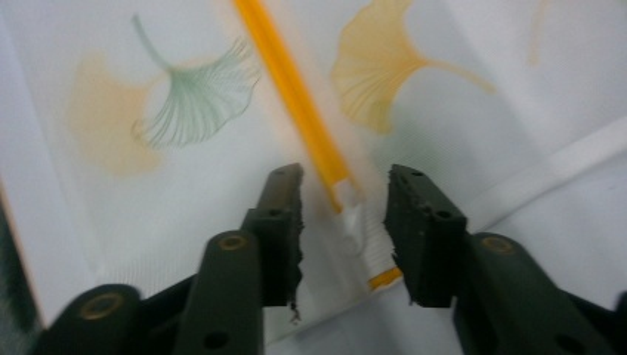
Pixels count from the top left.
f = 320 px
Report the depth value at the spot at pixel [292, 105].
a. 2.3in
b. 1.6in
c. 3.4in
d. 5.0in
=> d
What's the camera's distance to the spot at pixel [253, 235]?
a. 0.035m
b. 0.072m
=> b
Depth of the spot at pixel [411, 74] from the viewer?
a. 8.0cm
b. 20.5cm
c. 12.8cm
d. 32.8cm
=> c
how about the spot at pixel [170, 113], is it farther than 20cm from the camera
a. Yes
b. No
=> b
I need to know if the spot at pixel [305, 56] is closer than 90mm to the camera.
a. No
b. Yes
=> a
